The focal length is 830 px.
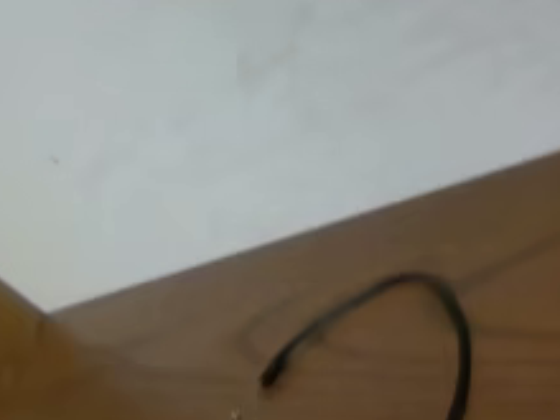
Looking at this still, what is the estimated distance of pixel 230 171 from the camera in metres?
0.648

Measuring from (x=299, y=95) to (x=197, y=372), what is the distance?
0.235 meters

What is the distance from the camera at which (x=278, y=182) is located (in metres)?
0.635

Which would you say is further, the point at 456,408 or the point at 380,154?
the point at 380,154

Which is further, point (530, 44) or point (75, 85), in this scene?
point (75, 85)

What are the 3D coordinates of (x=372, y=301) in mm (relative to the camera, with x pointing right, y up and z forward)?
(59, -59, 532)

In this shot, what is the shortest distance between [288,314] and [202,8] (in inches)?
8.74

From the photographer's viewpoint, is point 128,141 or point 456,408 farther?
point 128,141

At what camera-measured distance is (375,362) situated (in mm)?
486

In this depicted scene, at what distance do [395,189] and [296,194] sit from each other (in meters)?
0.087

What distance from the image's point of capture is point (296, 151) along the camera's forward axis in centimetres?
59.6

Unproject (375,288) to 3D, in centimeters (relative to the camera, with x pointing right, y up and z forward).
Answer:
(6.1, -5.2, 53.9)

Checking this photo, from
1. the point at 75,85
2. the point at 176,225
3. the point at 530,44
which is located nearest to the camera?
the point at 530,44

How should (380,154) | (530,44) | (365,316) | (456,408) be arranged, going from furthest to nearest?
(380,154) → (365,316) → (530,44) → (456,408)

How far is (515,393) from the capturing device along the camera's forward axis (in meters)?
0.393

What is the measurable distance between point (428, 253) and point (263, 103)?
0.502ft

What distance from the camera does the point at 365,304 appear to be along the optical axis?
537mm

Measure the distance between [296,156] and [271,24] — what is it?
0.118 m

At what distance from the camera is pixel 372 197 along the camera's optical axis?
0.601 metres

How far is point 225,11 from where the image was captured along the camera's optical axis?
0.522 metres

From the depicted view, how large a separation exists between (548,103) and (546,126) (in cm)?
1.7

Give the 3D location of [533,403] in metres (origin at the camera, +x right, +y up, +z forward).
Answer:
(0.115, -0.089, 0.380)

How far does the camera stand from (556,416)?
36.8cm
